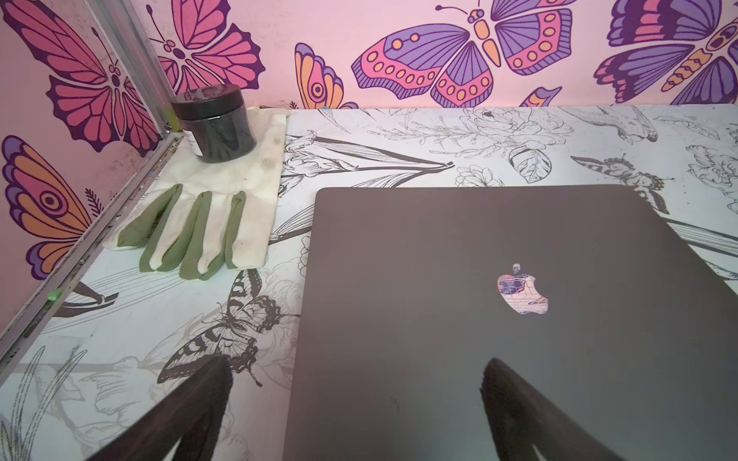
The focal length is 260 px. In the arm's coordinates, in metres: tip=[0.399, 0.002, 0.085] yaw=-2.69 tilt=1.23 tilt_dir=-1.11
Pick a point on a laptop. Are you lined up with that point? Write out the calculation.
Laptop: at (554, 281)
Spot straight below the gripper: (358, 410)
Error right in the image ~ 0.144 m
Error up in the image ~ 0.074 m
Image right, in the arm's axes = (cos(yaw), sin(yaw)) = (cos(-2.69), sin(-2.69)) = (-0.900, -0.436)
Image up, in the arm's axes = (-sin(yaw), cos(yaw)) = (0.436, -0.900)
Move = error right * image right + error up * image up = 0.144 * (-0.900, -0.436) + 0.074 * (0.436, -0.900) = (-0.097, -0.129) m
New position = tip + move = (0.399, 0.002) + (-0.097, -0.129) = (0.302, -0.127) m
Distance to move = sqrt((-0.097)**2 + (-0.129)**2) = 0.161 m
Lined up (within 0.02 m)? 0.161 >= 0.02, so no
